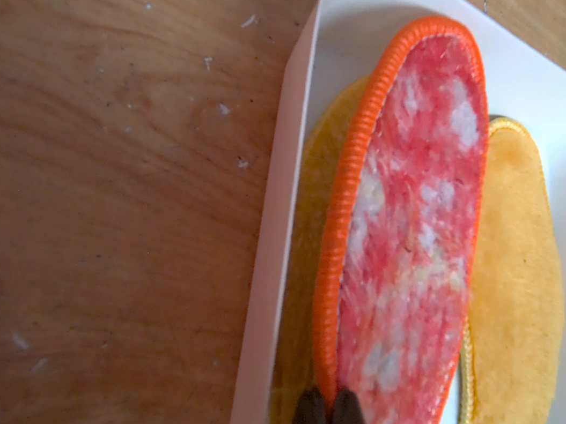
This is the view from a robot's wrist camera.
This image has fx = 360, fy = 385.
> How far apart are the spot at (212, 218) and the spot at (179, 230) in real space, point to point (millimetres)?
11 millimetres
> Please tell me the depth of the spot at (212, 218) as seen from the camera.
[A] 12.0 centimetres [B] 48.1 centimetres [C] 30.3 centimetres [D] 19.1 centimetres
[A] 12.0 centimetres
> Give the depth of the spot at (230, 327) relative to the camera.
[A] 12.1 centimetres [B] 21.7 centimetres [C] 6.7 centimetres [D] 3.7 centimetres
[A] 12.1 centimetres
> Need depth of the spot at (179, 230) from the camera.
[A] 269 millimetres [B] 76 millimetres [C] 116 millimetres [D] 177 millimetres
[C] 116 millimetres
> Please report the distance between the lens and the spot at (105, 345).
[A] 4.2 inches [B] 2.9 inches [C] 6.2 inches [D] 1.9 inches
[A] 4.2 inches
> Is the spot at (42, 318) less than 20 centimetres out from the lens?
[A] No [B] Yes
[B] Yes
